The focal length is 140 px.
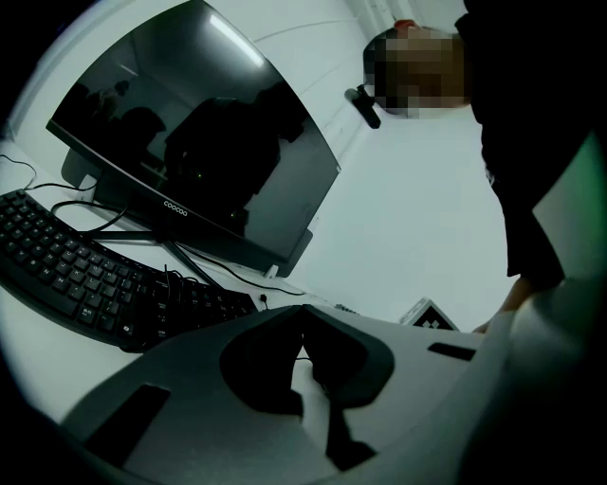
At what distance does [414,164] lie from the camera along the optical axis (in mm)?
781

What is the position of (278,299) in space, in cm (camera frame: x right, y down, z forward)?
(-7.5, 17.9, 40.3)

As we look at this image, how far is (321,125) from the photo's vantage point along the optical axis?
614 millimetres

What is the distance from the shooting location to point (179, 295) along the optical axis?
143 mm

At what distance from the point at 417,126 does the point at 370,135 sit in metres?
0.457

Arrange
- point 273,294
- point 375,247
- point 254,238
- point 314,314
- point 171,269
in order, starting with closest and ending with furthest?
point 314,314 < point 171,269 < point 254,238 < point 273,294 < point 375,247

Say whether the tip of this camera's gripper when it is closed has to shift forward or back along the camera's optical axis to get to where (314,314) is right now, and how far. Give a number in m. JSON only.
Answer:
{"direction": "back", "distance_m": 0.023}

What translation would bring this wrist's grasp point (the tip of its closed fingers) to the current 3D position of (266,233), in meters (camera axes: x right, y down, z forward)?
(-0.099, -0.069, 0.232)

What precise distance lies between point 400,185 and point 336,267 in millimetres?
686

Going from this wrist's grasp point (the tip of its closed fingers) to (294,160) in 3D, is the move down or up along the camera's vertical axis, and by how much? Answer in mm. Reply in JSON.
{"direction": "up", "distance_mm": 247}

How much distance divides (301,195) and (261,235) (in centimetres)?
15.0

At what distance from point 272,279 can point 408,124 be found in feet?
5.358

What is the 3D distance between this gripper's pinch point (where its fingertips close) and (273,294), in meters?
0.347

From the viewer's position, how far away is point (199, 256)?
280mm

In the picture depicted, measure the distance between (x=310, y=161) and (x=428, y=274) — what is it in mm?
758

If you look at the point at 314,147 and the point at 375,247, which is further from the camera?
the point at 375,247

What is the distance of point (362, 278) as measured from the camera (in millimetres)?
743

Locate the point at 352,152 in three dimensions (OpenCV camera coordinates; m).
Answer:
(0.287, -0.512, 0.741)

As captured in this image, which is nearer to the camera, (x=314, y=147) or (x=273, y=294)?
(x=314, y=147)

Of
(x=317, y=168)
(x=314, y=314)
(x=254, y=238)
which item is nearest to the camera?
(x=314, y=314)

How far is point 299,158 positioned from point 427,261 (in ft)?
2.536

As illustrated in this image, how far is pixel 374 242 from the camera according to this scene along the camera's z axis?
77.6 cm

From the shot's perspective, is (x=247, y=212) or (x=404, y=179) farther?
(x=404, y=179)

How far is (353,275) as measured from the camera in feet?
2.541

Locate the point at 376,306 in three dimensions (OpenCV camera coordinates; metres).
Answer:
(0.377, 0.348, 0.656)

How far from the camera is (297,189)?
0.360 meters

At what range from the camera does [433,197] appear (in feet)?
2.180
